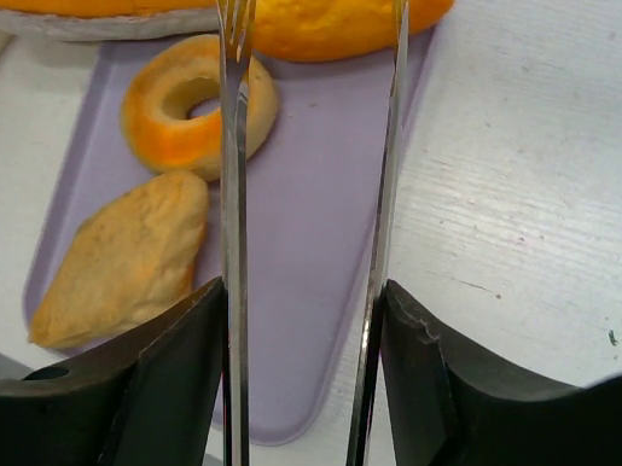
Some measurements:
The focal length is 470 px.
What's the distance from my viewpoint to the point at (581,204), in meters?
Looks like 0.257 meters.

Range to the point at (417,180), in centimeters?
Roughly 28.1 centimeters from the viewpoint.

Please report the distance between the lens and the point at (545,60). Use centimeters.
Maybe 26.7 centimeters.

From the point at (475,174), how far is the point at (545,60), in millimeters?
roughly 76 millimeters

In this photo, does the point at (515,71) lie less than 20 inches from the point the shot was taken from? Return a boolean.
true

